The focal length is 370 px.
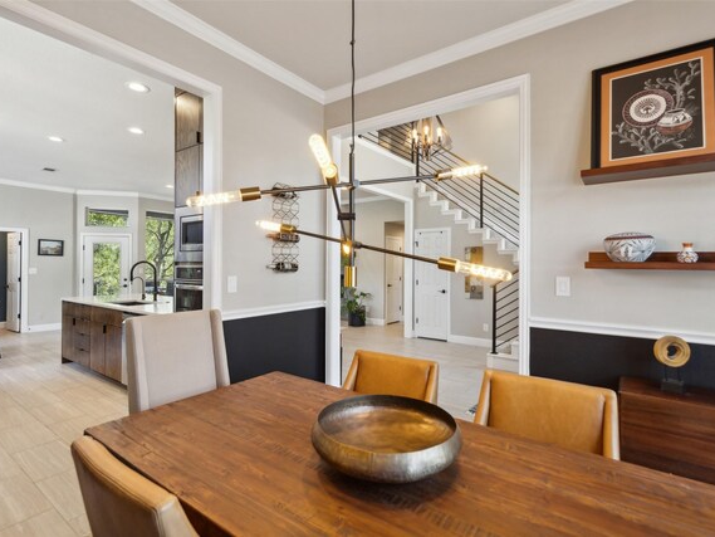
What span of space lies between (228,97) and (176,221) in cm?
114

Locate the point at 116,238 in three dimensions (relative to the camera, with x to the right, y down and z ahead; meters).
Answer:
(-5.34, -0.66, 8.28)

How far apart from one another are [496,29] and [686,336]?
2203 mm

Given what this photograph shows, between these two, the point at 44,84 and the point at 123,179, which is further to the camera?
the point at 123,179

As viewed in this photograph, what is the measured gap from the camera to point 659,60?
6.51ft

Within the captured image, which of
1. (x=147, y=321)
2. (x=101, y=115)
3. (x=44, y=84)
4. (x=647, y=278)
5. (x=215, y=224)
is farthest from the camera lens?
(x=101, y=115)

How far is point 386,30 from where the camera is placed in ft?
8.17

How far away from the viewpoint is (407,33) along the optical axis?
8.28ft

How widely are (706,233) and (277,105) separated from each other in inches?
118

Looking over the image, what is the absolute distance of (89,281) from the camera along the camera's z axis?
26.2 feet

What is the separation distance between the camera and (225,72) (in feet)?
8.77

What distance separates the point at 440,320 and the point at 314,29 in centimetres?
535

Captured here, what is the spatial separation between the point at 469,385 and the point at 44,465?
381cm

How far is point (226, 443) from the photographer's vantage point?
1200 mm

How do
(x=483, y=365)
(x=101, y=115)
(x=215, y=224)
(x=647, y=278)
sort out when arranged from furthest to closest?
(x=483, y=365), (x=101, y=115), (x=215, y=224), (x=647, y=278)

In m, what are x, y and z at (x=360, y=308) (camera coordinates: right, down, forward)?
(0.06, 0.91, 8.27)

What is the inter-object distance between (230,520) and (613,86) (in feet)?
8.89

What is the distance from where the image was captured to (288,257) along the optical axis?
3147 millimetres

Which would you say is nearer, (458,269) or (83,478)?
(83,478)

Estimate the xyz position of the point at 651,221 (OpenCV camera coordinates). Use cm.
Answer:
(165, -26, 204)

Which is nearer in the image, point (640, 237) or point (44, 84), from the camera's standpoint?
point (640, 237)

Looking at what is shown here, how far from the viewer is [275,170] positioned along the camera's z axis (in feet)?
10.00

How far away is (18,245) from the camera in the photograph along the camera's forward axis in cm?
726
